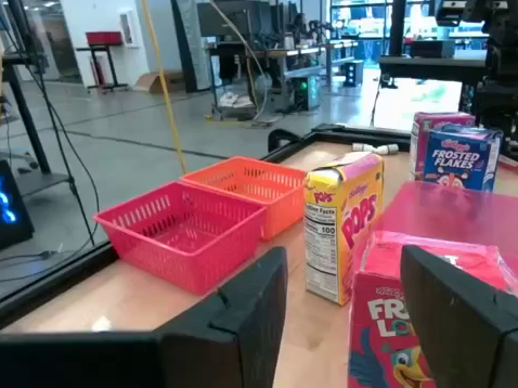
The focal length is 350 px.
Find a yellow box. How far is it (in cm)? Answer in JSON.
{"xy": [344, 185], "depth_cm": 27.6}
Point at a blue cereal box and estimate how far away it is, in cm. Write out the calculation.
Pixel: (462, 147)
Endpoints: (427, 150), (496, 162)
Apparent size = √((496 − 427)² + (162 − 150)²) = 70 px
Physical size ≈ 7.6 cm
Depth = focal length × physical size / apparent size = 350 × 7.6 / 70 = 38.0 cm
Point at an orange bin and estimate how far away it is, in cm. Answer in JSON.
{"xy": [267, 182], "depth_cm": 50.5}
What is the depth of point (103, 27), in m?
4.878
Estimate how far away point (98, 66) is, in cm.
511.2
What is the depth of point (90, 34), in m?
4.851
